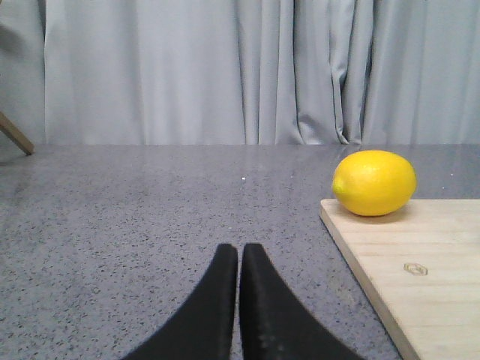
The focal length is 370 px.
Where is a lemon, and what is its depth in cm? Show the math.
Location: (373, 183)
Opposite edges: (332, 183), (416, 183)
Size in pixels = 416 − 332 = 84 px
Actual size ≈ 8.0 cm
Depth = focal length × actual size / size in pixels = 370 × 8.0 / 84 = 35.2 cm
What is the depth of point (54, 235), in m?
0.37
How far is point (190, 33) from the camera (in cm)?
67.5
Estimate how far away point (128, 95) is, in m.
0.70
